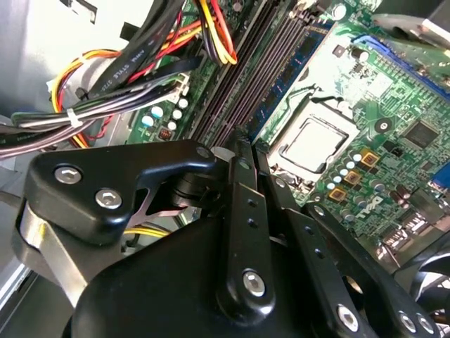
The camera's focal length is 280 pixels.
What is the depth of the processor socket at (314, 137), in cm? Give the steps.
Real size ≈ 5.4 cm
Opposite edges: (289, 172), (335, 110)
Size in pixels = √((335 − 289)² + (172 − 110)²) = 77 px
Depth = focal length × real size ÷ size in pixels = 280 × 5.4 ÷ 77 = 19.6 cm
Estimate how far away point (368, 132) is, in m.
0.199
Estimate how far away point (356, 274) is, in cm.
9.6
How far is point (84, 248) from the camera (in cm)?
6.7
